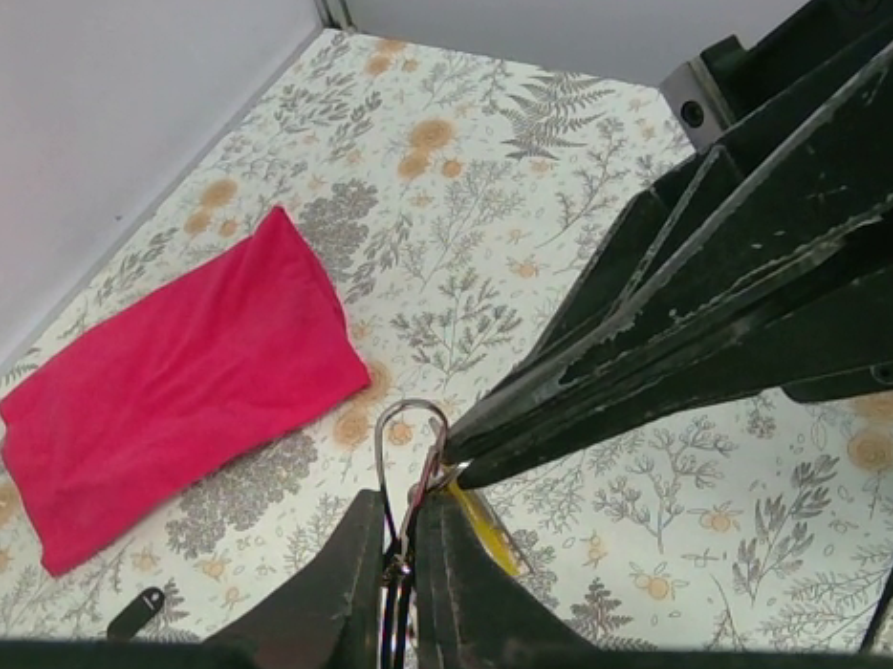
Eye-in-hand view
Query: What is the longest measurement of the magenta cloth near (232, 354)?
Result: 294 millimeters
